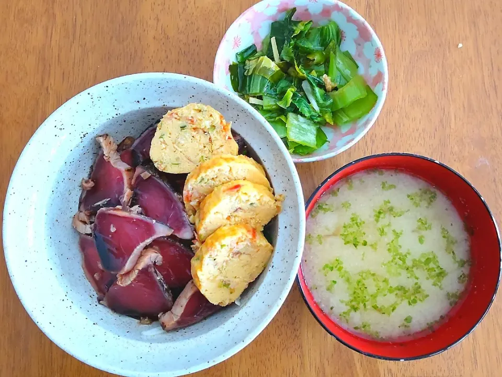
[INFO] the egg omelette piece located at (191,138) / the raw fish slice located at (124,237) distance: 2.7 inches
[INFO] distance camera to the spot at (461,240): 17.3 inches
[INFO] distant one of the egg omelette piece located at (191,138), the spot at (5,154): the spot at (5,154)
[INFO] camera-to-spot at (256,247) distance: 14.2 inches
